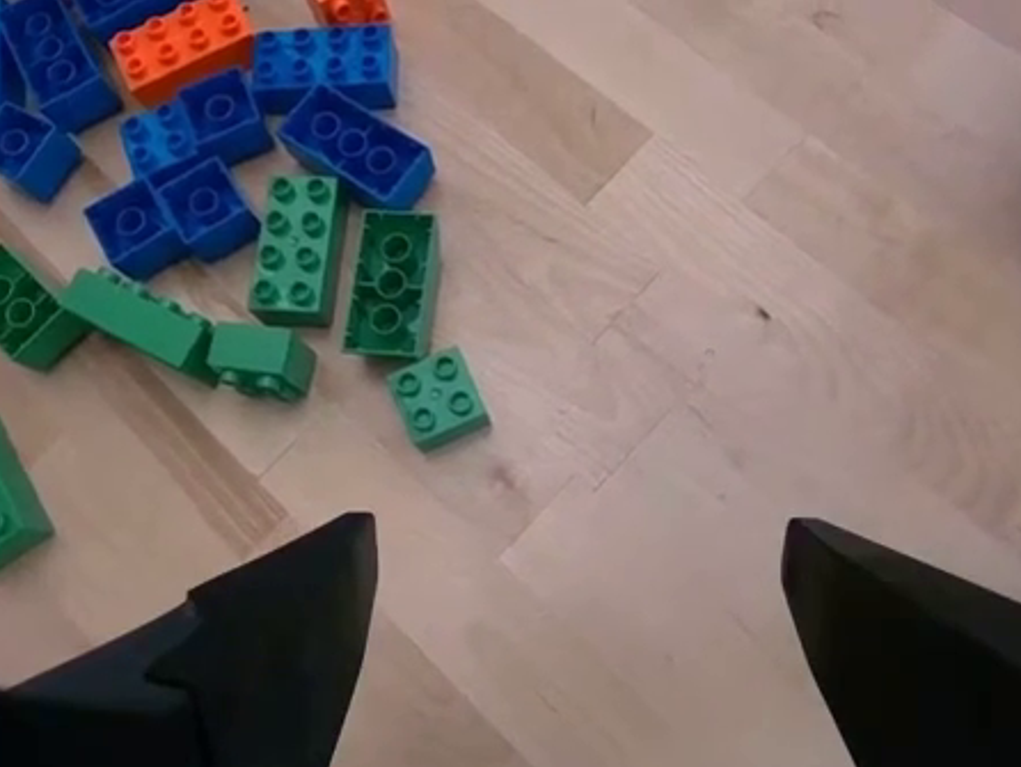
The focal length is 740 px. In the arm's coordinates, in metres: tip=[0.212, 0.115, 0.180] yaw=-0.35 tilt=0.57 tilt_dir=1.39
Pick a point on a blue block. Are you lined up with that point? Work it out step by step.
Blue block: at (339, 140)
Spot straight below the gripper: (599, 553)
Offset right in the picture ≈ -0.110 m
Offset up in the picture ≈ 0.180 m
Picture right, in the arm's axes = (cos(yaw), sin(yaw)) = (cos(-0.35), sin(-0.35)) = (0.939, -0.343)
Picture up, in the arm's axes = (-sin(yaw), cos(yaw)) = (0.343, 0.939)
Move = offset right × picture right + offset up × picture up = -0.110 × (0.939, -0.343) + 0.180 × (0.343, 0.939) = (-0.042, 0.207) m
Target = tip + move = (0.212, 0.115) + (-0.042, 0.207) = (0.170, 0.322) m
Distance to move = √((-0.042)² + 0.207²) = 0.211 m
Lined up (within 0.02 m)? 0.211 ≥ 0.02, so no
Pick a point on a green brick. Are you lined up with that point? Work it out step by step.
Green brick: at (394, 280)
Spot straight below the gripper: (599, 553)
Offset right in the picture ≈ -0.083 m
Offset up in the picture ≈ 0.113 m
Picture right, in the arm's axes = (cos(yaw), sin(yaw)) = (cos(-0.35), sin(-0.35)) = (0.939, -0.343)
Picture up, in the arm's axes = (-sin(yaw), cos(yaw)) = (0.343, 0.939)
Move = offset right × picture right + offset up × picture up = -0.083 × (0.939, -0.343) + 0.113 × (0.343, 0.939) = (-0.039, 0.135) m
Target = tip + move = (0.212, 0.115) + (-0.039, 0.135) = (0.173, 0.250) m
Distance to move = √((-0.039)² + 0.135²) = 0.141 m
Lined up (within 0.02 m)? 0.141 ≥ 0.02, so no
